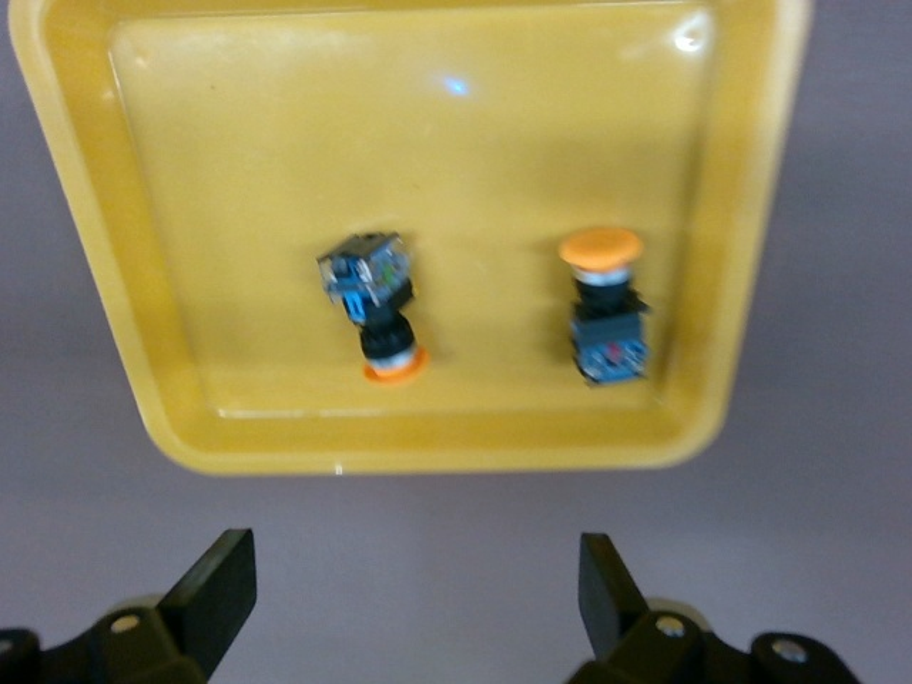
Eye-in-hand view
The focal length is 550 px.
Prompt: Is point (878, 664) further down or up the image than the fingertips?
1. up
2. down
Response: 2

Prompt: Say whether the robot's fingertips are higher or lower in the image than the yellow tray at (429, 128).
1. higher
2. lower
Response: 2

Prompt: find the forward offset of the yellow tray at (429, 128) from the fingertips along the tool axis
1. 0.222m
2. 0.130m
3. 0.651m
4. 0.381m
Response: 2

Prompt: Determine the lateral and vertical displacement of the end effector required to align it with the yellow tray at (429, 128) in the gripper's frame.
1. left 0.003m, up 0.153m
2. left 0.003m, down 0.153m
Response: 1

